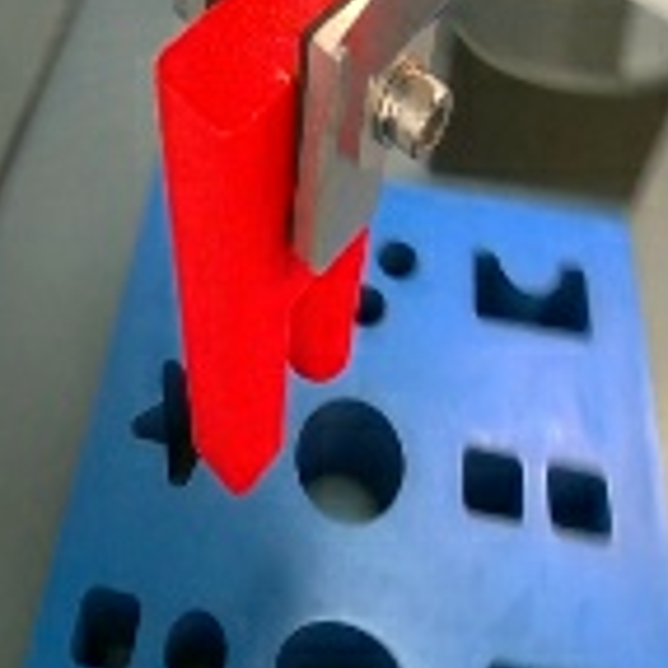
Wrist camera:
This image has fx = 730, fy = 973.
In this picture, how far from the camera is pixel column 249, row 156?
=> 11.8 cm.
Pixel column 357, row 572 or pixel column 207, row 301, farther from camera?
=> Pixel column 357, row 572.
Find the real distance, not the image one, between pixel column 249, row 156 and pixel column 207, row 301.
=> 3.2 cm.
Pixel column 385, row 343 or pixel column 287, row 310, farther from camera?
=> Pixel column 385, row 343.
